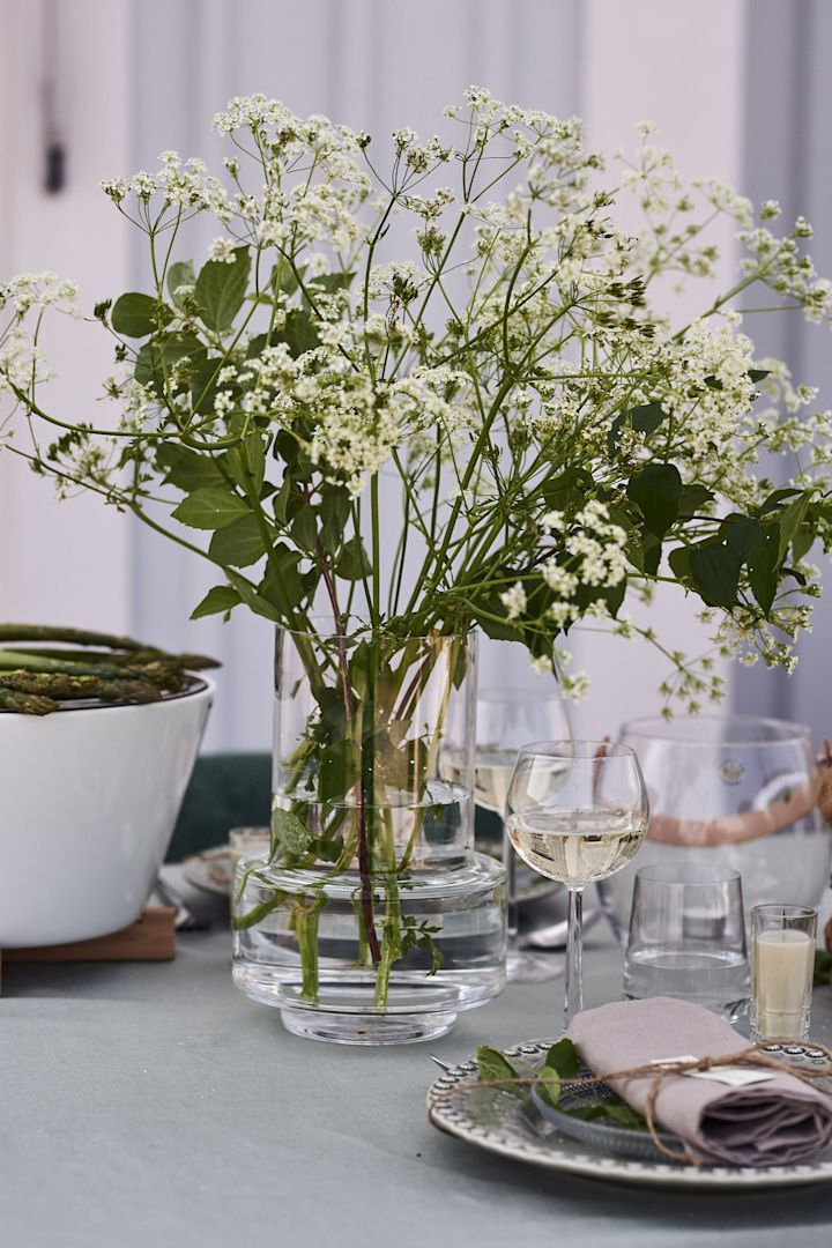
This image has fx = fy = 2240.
(1) Check whether the distance from the camera to the wine glass at (x=495, y=778) is below 0.78 m. (Y/N)
Solution: N
(2) the depth at the clear glass vase at (x=372, y=844)? Tell me briefly.
Solution: Somewhere near 1.43 m.
(3) Camera-to-glass candle holder at (x=782, y=971) range? Tell me briefly.
Solution: 1.42 m.
(4) Give the depth of the wine glass stem at (x=574, y=956) relative to the camera. Tell me briefly.
Solution: Roughly 1.41 m.
(5) Estimate the camera's range to the spot at pixel (x=287, y=587). Tell me briefly.
Solution: 1.45 m or so.
(6) How far does the camera sit from the spot at pixel (x=429, y=853)? Tell me briefly.
Solution: That's 1.44 m.
(7) From the camera, how far is the spot at pixel (x=304, y=877)? Tell me briefly.
Solution: It's roughly 1.44 m from the lens.
(8) what depth is the spot at pixel (x=636, y=376) at
Tell me briefly.
Solution: Its depth is about 1.38 m.
